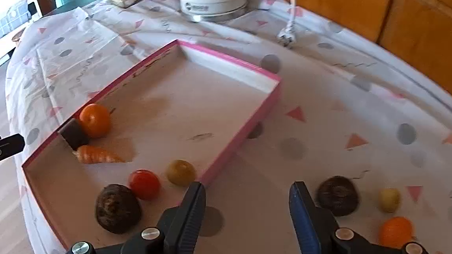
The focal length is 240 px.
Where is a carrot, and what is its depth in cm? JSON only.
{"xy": [98, 155], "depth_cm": 23.0}
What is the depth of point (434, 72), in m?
0.327
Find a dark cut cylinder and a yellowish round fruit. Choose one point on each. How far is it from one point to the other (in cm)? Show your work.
Dark cut cylinder: pixel (73, 135), depth ≈ 22.8 cm
Yellowish round fruit: pixel (181, 172), depth ≈ 21.5 cm
Offset in the image plane ≈ 14.3 cm
Depth offset = 22.8 - 21.5 = 1.3 cm
Total distance = sqrt(offset in the image plane^2 + depth offset^2) = sqrt(14.3^2 + 1.3^2) = 14.4 cm
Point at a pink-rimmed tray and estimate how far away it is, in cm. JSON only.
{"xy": [245, 132], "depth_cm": 25.7}
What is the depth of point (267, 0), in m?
0.482
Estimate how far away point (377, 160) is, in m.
0.264
